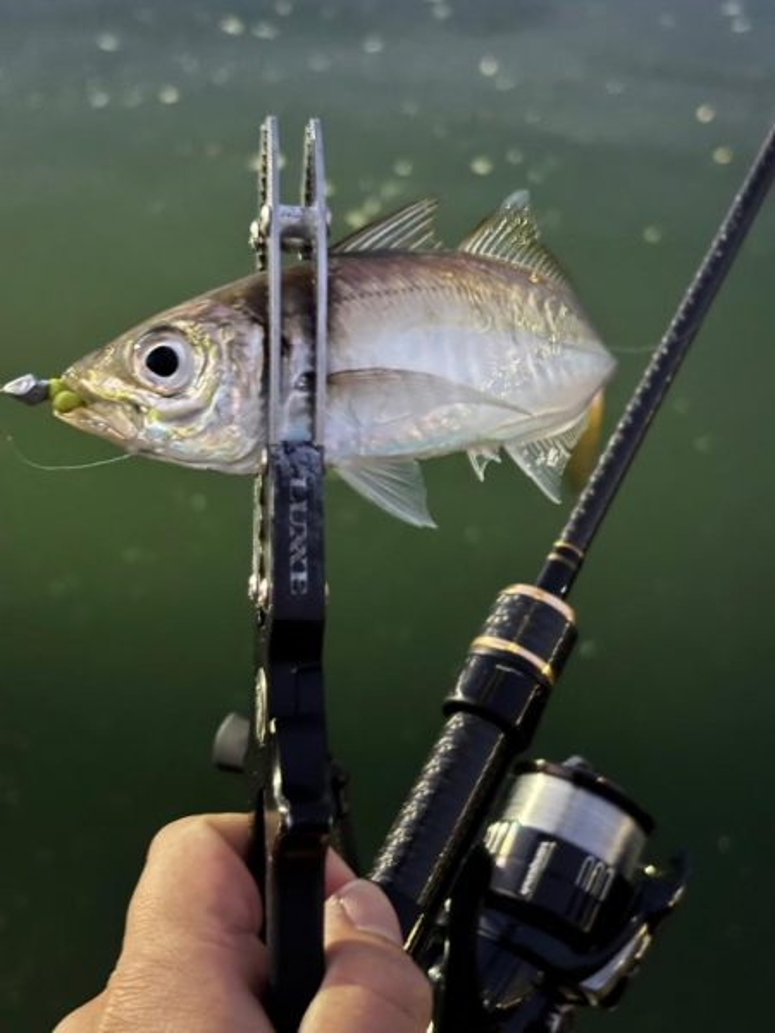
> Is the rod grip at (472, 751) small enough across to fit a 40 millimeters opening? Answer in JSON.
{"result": true}
